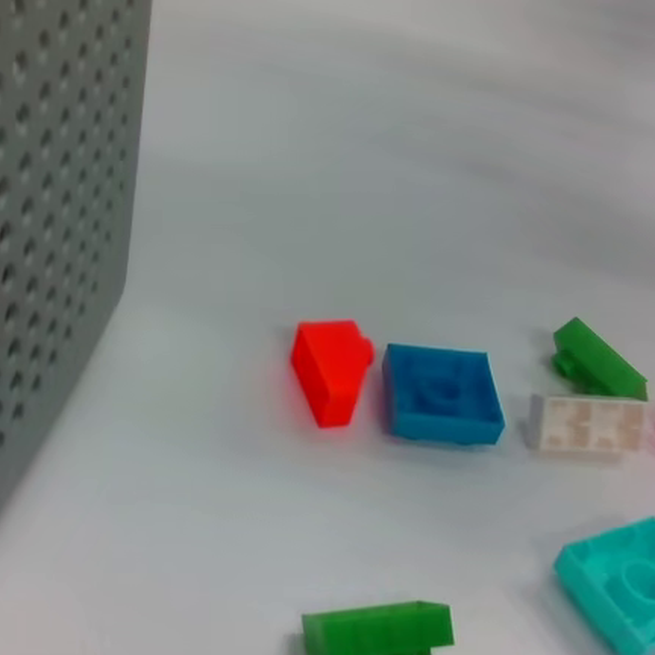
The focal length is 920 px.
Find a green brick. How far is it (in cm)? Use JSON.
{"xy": [584, 358], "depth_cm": 29.8}
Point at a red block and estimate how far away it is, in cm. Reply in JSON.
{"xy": [331, 357], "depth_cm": 28.2}
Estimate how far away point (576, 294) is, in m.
0.344
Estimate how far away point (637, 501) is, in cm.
27.2
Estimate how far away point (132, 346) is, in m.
0.297
